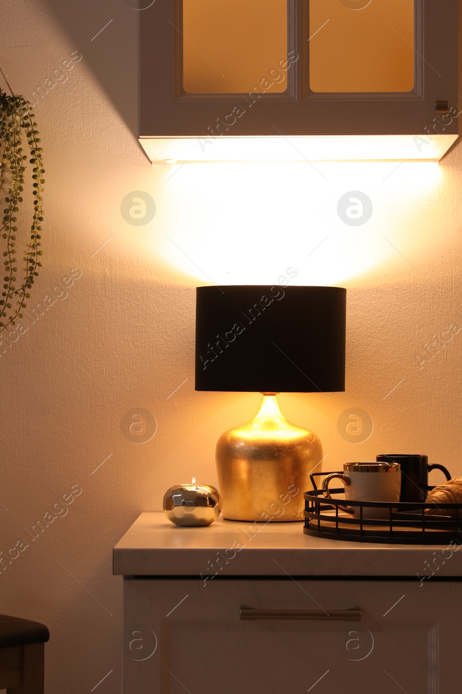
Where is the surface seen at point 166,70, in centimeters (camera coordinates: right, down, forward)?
(-13, -56, 151)

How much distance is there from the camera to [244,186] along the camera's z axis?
182cm

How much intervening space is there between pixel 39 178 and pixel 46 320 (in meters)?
0.34

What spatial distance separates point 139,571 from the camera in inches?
51.7

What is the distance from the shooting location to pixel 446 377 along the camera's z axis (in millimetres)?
1805

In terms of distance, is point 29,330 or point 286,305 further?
point 29,330

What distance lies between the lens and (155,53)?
1.50m

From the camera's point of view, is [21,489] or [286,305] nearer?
[286,305]

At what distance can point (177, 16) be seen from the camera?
4.93 feet

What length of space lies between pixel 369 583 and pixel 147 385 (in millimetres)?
751

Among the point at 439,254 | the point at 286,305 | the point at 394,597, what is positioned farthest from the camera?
the point at 439,254

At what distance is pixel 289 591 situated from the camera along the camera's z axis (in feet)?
4.31

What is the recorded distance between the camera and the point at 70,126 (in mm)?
1844

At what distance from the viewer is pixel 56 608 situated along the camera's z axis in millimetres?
1821

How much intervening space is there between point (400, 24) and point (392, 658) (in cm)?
120

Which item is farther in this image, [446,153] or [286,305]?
[446,153]

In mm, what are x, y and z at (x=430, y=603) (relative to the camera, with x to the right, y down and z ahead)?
(341, 438, 1295)

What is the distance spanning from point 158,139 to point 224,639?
987 millimetres

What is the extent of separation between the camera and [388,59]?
4.89 feet

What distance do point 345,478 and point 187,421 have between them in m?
0.48

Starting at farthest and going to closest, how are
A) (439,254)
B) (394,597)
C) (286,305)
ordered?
(439,254) → (286,305) → (394,597)

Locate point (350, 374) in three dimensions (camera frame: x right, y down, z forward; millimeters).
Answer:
(291, 67, 1819)

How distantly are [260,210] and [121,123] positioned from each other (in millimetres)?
407
